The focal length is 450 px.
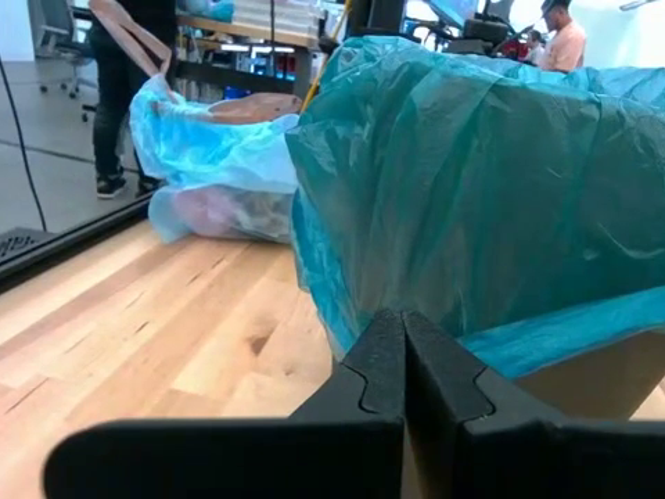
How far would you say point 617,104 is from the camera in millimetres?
159

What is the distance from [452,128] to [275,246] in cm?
37.9

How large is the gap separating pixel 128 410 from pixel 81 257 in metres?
0.22

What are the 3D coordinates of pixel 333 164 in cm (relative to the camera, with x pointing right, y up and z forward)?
(0.1, 3.7, 19.9)

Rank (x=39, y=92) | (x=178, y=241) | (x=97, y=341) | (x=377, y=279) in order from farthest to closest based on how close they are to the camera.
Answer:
(x=39, y=92) > (x=178, y=241) > (x=97, y=341) > (x=377, y=279)

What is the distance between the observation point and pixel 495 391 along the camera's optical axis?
6.4 centimetres

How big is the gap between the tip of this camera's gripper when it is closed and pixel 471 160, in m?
0.09

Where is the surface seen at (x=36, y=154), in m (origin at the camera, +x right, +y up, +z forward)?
(-1.876, 0.604, 2.996)

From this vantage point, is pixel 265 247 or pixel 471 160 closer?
pixel 471 160

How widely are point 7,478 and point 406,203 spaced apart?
25.0cm

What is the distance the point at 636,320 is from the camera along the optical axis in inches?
6.48

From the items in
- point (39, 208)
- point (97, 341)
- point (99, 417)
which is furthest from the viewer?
point (39, 208)

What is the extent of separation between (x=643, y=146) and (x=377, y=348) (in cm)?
14.5

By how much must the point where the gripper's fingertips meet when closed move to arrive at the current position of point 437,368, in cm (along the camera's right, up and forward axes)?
(-0.1, 0.1, -3.5)

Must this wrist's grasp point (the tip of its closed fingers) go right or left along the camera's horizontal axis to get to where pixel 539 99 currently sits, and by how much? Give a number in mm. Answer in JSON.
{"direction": "right", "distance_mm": 58}

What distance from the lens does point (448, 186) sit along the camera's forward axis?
0.563 feet

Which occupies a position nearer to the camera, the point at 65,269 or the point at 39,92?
the point at 65,269

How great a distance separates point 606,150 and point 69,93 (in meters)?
5.10

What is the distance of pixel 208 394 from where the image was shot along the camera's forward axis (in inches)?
12.21

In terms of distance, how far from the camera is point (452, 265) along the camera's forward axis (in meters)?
0.18

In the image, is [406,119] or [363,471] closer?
[363,471]

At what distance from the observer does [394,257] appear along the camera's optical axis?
0.19 m

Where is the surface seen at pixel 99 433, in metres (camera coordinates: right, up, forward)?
(-0.018, -0.014, 0.035)

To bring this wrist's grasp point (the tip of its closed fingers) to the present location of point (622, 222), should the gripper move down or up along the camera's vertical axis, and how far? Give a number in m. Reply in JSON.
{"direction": "up", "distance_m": 0.031}

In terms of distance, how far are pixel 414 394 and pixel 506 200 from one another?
110 millimetres

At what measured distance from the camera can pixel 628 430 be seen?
3.3 centimetres

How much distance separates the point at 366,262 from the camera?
0.645 feet
